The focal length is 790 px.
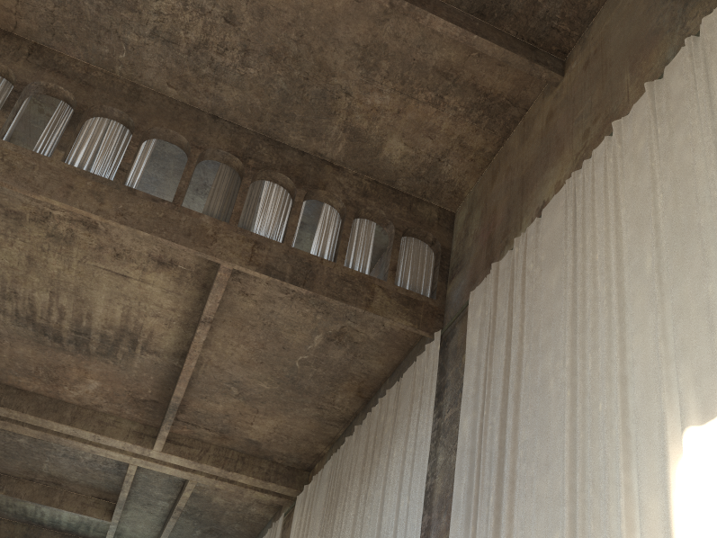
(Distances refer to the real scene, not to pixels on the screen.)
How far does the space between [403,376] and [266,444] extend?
5588 mm

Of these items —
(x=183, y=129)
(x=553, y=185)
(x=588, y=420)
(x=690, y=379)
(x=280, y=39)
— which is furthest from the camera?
(x=183, y=129)

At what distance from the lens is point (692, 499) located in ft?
17.5

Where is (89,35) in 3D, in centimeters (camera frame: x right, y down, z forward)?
(-404, -345, 1282)

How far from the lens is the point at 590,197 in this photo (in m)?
8.84

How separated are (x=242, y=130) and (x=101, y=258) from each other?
312 centimetres

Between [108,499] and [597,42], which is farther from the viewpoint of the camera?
[108,499]

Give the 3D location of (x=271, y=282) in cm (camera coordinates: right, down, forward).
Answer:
(-142, 24, 1312)

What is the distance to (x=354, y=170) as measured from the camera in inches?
552

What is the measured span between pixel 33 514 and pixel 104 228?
566 inches

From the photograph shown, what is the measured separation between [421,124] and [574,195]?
4.31 meters

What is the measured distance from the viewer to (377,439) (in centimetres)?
1339

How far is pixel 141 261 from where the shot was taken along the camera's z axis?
13195mm

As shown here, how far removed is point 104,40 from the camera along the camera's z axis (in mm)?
12840

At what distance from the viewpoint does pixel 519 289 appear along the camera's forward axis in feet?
32.1

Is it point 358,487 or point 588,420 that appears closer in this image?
point 588,420

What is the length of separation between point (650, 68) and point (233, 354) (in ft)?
29.3

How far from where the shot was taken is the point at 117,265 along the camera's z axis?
1339cm

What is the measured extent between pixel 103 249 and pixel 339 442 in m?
6.48

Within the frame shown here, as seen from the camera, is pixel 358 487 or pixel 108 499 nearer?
pixel 358 487

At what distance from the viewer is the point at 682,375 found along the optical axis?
6.02m

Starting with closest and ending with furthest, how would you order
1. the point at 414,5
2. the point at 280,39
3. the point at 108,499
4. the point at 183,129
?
the point at 414,5 → the point at 280,39 → the point at 183,129 → the point at 108,499

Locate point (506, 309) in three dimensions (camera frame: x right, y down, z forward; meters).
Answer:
(1.87, 0.50, 10.01)
